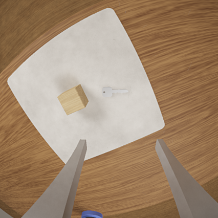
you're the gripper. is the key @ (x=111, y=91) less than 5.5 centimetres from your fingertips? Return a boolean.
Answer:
False
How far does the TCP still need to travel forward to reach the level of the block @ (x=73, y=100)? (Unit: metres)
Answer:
About 0.077 metres
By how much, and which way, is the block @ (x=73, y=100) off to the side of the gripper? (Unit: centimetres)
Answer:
7.5 centimetres to the left
